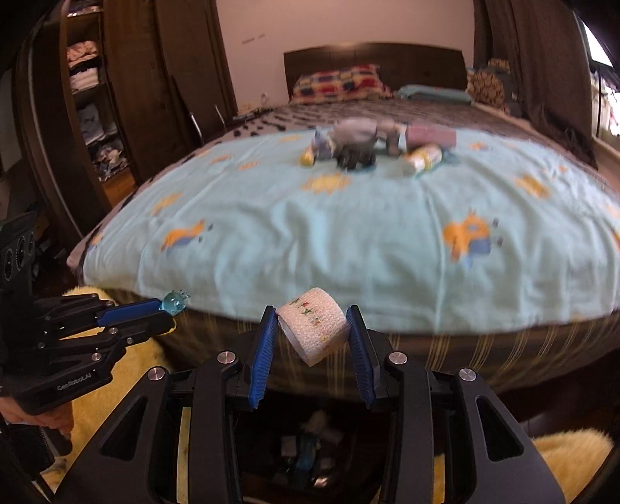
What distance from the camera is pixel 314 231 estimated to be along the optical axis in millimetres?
208

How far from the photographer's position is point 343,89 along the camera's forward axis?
4.225 ft

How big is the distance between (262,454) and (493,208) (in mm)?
621

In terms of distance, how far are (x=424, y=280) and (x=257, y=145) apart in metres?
0.547

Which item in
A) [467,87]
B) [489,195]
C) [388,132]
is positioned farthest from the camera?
[467,87]

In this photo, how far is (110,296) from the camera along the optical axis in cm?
25.2

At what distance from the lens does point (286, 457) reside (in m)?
0.392

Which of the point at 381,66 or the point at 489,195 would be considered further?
the point at 381,66

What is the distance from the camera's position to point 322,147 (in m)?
0.364

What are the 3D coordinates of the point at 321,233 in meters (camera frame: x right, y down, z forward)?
(0.011, -0.018, 0.203)

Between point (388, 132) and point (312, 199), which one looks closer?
point (312, 199)

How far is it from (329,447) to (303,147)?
65.4 cm

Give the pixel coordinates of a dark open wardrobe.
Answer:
(89, 97)

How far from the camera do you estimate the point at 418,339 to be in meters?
0.153

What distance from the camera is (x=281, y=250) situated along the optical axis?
20.1cm

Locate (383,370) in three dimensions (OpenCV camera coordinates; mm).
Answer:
(26, 40, 74)

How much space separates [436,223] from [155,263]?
0.944 feet

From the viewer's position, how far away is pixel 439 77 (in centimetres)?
125.9
